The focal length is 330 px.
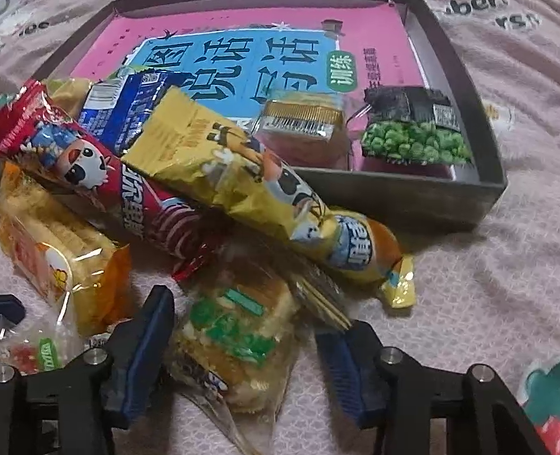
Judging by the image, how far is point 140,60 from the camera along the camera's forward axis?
0.726 ft

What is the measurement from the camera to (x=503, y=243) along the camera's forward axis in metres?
0.123

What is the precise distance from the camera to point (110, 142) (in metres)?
0.141

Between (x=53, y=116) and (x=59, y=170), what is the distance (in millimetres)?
23

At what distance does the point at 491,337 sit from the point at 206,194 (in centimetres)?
12.0

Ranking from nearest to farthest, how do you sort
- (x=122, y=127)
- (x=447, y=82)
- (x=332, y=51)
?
1. (x=122, y=127)
2. (x=447, y=82)
3. (x=332, y=51)

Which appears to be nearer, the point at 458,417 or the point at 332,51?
the point at 458,417

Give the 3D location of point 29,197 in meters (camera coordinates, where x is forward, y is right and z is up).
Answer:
(0.119, -0.116, 0.013)

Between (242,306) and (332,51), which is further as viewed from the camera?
(332,51)

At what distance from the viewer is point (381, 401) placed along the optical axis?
0.068 m

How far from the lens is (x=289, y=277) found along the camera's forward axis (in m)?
0.105

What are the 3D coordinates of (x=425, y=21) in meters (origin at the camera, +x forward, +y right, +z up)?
(0.199, 0.119, 0.157)

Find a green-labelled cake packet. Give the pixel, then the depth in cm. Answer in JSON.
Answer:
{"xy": [238, 342], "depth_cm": 9.3}

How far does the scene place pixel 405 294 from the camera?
11.8cm

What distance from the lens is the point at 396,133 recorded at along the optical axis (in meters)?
0.132

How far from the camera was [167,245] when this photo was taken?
0.125 metres

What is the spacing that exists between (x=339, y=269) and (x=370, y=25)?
0.216 meters

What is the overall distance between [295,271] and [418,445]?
0.067 m
